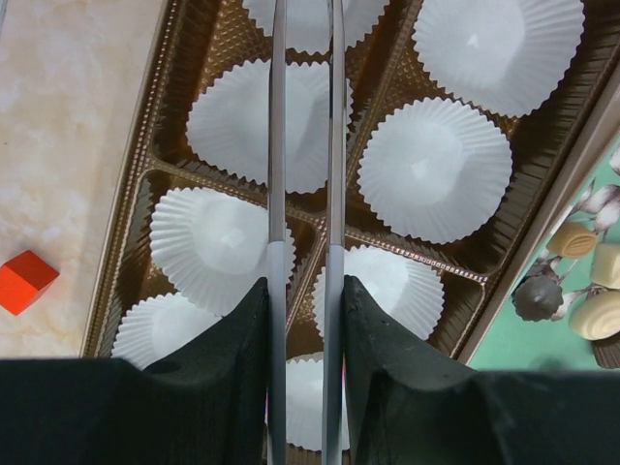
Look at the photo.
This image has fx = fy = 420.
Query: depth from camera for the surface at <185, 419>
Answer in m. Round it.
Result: 0.05 m
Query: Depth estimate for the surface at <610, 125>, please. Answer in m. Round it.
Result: 0.24 m
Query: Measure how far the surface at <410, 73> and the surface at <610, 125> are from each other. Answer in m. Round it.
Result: 0.13 m
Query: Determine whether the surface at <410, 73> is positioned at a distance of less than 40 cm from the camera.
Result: Yes
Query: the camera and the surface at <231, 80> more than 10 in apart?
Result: No
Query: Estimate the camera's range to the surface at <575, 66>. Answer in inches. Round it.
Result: 8 in
